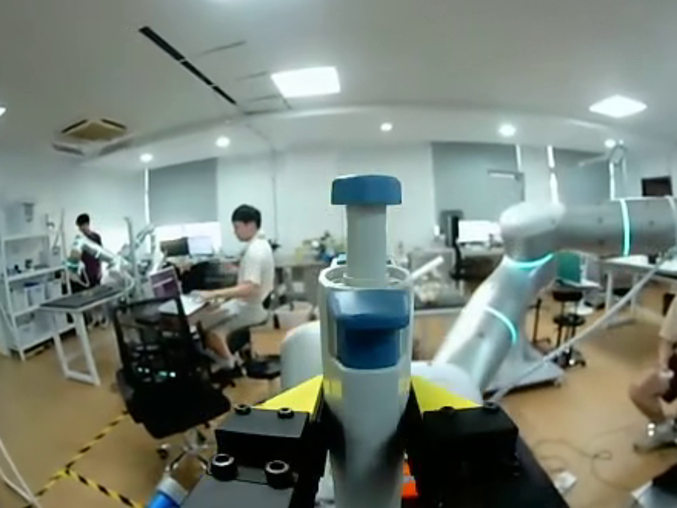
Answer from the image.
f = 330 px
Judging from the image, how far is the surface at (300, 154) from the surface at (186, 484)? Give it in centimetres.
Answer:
486.6 centimetres
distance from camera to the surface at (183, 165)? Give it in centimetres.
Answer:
537.7 centimetres
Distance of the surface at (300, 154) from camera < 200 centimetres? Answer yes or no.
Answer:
no
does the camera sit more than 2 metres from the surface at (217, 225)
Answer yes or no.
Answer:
yes
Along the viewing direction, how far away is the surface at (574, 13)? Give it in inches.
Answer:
50.2 inches
